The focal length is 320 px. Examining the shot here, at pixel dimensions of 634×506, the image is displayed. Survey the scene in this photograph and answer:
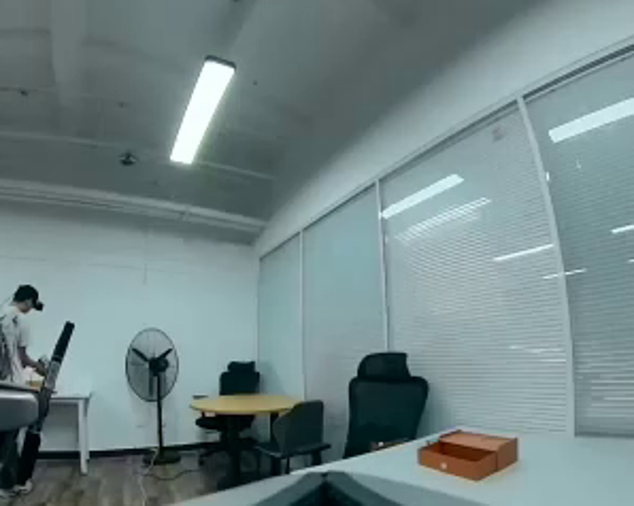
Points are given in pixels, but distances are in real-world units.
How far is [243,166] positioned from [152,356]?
8.403 feet

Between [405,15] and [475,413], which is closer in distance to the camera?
[475,413]

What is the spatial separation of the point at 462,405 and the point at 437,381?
7.93 inches

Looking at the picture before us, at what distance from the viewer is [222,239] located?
4063mm

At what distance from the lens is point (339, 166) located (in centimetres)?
281.0

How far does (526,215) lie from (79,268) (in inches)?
160.09

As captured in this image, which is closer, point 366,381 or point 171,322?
point 366,381

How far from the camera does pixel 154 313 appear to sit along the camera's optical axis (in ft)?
11.128

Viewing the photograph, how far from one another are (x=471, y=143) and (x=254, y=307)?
3.066m

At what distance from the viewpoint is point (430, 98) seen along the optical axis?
6.713 feet

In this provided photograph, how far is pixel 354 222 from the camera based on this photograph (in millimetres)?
2507

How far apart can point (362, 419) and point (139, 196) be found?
317.8cm

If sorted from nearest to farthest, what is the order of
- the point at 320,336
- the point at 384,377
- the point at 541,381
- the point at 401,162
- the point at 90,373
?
the point at 541,381
the point at 384,377
the point at 401,162
the point at 320,336
the point at 90,373

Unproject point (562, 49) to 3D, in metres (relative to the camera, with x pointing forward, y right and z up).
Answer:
(1.312, 1.224, 1.092)

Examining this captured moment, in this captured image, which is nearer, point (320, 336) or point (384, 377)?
point (384, 377)

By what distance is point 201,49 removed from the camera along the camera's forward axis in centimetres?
264.0

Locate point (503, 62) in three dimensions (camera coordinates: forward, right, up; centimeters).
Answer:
(160.9, 103.9, 112.5)

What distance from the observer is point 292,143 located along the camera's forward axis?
369.0 centimetres

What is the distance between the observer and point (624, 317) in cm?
95.3

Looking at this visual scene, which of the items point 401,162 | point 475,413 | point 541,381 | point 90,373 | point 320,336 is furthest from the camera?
point 90,373

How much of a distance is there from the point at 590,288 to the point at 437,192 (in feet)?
3.341

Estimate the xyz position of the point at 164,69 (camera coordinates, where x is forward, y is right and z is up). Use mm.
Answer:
(2785, -1419, 1780)

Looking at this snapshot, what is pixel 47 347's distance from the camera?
2.735 meters
